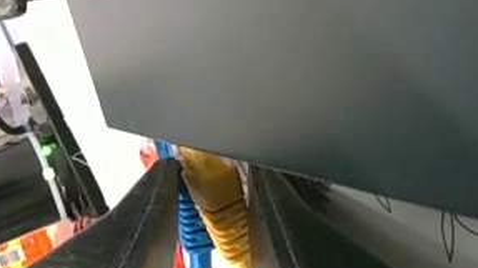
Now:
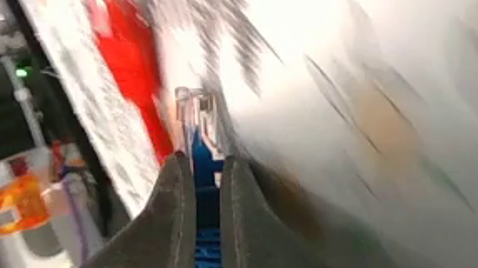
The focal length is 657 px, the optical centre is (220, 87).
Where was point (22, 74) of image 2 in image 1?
[47, 151]
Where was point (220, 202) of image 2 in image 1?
on the gripper
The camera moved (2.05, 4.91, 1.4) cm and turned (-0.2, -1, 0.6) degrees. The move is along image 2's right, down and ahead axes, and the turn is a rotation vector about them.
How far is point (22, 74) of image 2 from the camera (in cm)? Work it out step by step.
Same point in image 1: (47, 151)
Lens distortion: small
With the camera's turn undone = (47, 151) rotated by (0.2, 1, -0.6) degrees = (60, 150)
Parallax in y = 150 - 74 = 76 px
Pixels from centre = 150 - 87 = 63 px
Depth = (focal length * move down - pixels from centre * move ahead) / parallax = (657 * 4.91 - 63 * 1.4) / 76 = (3225.87 - 88.2) / 76 = 3137.67 / 76 = 41.3 cm
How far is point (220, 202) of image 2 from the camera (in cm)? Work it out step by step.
Same point in image 1: it moves with the camera, so can't triangulate
Depth by eye: about 11.5 cm
